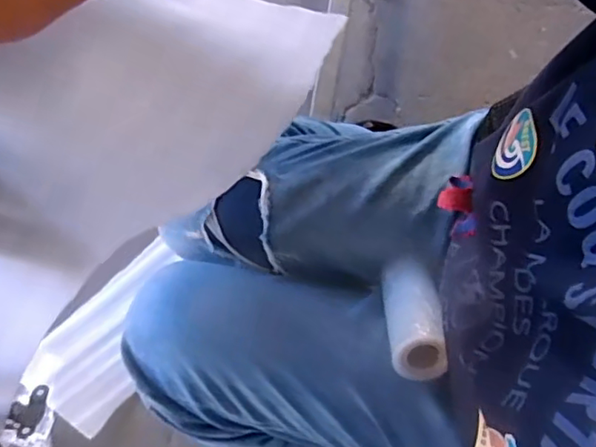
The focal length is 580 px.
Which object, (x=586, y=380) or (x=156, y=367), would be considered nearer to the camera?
(x=586, y=380)

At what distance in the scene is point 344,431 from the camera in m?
0.47

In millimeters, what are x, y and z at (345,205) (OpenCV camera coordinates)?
(39, -15, 474)

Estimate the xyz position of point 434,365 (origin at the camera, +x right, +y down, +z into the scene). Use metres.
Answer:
(0.104, 0.107, 0.443)

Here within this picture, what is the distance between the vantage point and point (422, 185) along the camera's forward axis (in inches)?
19.09

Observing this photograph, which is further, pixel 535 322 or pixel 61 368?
pixel 61 368

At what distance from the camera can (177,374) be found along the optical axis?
0.46m

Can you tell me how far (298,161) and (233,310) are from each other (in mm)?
131

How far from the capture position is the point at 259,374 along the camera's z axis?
1.514 feet

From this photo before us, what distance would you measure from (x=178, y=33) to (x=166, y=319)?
0.23 metres

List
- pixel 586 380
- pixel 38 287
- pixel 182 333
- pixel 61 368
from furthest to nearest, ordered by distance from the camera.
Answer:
pixel 61 368 → pixel 182 333 → pixel 38 287 → pixel 586 380

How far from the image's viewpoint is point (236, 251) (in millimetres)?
477

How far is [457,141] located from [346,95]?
44.5 cm

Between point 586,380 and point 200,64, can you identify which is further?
point 200,64

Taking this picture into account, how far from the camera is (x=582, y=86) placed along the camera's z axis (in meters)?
0.25

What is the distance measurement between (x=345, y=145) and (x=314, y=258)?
10.1 centimetres

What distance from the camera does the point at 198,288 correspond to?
45.4 centimetres

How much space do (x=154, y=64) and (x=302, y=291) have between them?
24.8 centimetres

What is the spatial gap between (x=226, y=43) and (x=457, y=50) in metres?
0.67

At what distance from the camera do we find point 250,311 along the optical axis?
458 mm

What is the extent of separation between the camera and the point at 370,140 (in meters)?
0.51

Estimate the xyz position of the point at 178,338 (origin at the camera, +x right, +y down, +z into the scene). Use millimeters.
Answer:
(-90, 86, 455)

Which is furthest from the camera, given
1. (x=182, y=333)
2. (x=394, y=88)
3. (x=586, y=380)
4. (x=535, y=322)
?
(x=394, y=88)
